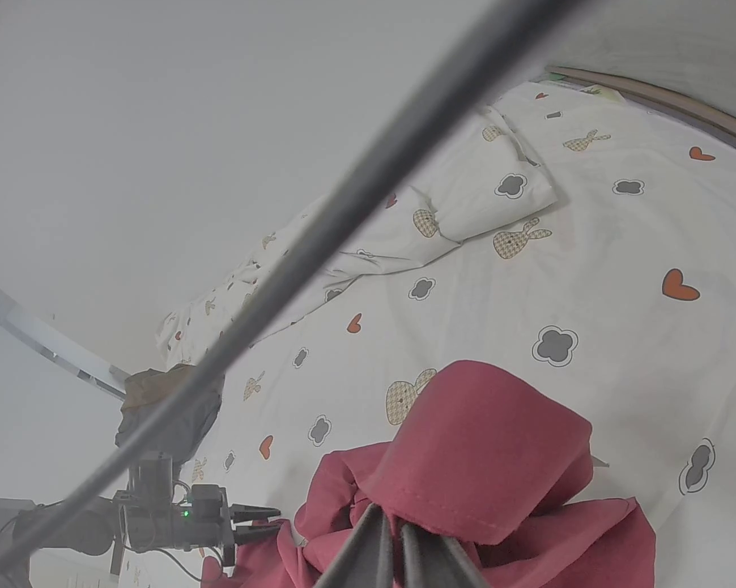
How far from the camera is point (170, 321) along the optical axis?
1.312m

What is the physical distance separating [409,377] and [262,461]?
1.047 feet

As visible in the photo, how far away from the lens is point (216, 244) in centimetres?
119.7

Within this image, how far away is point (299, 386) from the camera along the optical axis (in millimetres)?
511

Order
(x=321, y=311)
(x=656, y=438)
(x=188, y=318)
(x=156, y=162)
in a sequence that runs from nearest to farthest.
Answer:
(x=656, y=438)
(x=321, y=311)
(x=156, y=162)
(x=188, y=318)

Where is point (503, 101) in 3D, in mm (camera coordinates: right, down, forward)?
(392, -610, 783)

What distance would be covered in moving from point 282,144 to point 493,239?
2.756 feet

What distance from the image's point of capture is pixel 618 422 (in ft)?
0.564

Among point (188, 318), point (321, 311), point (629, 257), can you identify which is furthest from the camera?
point (188, 318)

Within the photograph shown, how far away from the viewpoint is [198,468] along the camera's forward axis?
1.961 feet

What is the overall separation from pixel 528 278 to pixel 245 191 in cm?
104.2

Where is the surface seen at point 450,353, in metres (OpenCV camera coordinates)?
(0.099, 0.071, 0.337)

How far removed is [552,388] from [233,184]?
45.76 inches

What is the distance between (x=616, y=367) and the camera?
20.1 cm

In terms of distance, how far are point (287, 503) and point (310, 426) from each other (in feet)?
0.402

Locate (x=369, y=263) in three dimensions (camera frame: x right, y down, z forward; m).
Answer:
(0.002, -0.056, 0.542)

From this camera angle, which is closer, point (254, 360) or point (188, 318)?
point (254, 360)

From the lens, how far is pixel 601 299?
0.250m

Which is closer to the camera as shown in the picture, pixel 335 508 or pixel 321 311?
pixel 335 508

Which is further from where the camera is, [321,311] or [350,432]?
[321,311]

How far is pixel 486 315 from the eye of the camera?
1.113ft

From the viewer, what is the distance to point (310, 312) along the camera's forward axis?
66.5 centimetres

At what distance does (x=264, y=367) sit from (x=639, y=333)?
69.0 cm
